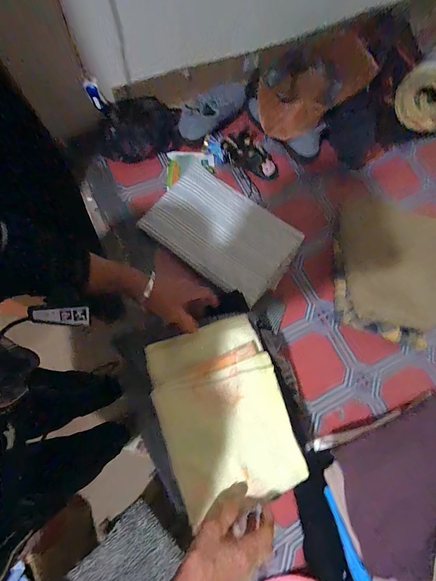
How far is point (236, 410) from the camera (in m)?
0.419
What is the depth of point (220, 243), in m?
0.636
